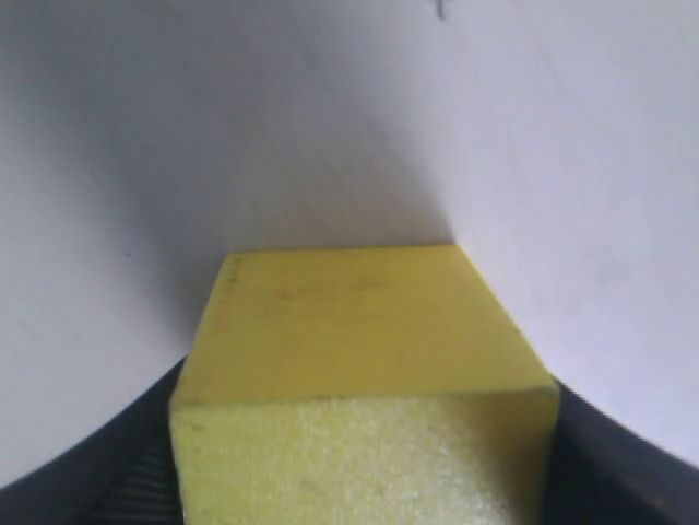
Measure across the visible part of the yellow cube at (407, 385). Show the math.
True span: about 5.6 cm
Edges: (177, 385), (555, 385)
Span in pixels = 555 - 177 = 378 px
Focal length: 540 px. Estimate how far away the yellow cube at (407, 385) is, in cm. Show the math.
Distance from the camera = focal length * true span / span in pixels = 540 * 5.6 / 378 = 8.0 cm
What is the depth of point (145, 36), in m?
0.12
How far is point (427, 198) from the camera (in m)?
0.14
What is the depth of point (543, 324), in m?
0.15
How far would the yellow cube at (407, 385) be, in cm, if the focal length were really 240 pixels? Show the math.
Distance from the camera = focal length * true span / span in pixels = 240 * 5.6 / 378 = 3.6 cm
